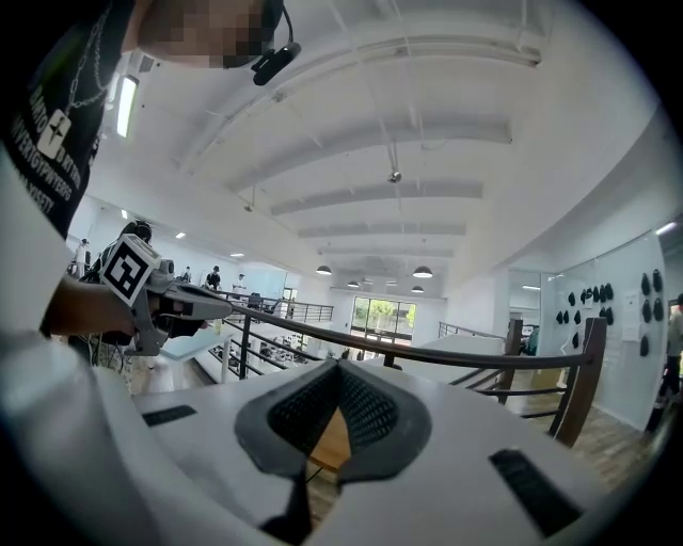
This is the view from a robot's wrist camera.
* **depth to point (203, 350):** 0.91 m
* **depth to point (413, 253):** 5.51 m
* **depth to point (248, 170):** 2.82 m
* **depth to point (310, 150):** 2.35 m
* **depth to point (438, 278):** 6.05 m
